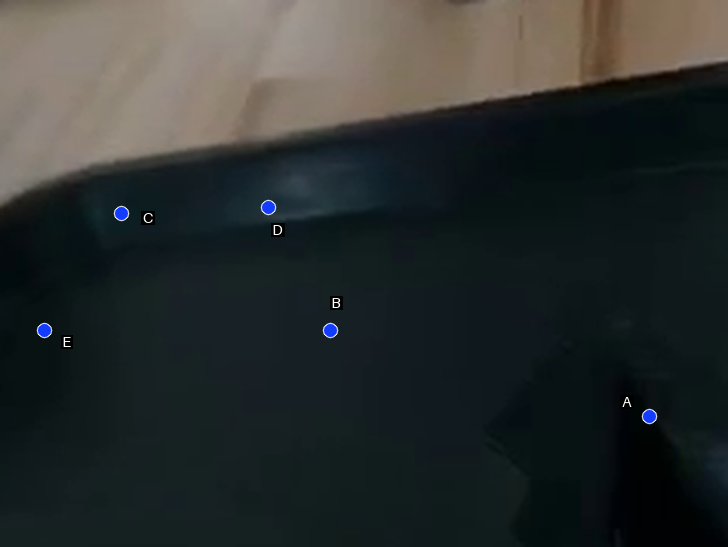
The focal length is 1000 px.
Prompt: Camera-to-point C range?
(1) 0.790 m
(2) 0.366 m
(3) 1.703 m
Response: 2

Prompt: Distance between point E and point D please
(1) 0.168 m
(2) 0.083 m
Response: 2

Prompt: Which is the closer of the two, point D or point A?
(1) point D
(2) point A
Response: 2

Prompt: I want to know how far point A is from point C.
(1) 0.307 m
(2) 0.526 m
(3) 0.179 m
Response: 1

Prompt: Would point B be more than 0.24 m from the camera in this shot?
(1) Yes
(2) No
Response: 1

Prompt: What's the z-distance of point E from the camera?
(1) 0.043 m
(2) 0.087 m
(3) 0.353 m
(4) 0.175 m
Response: 3

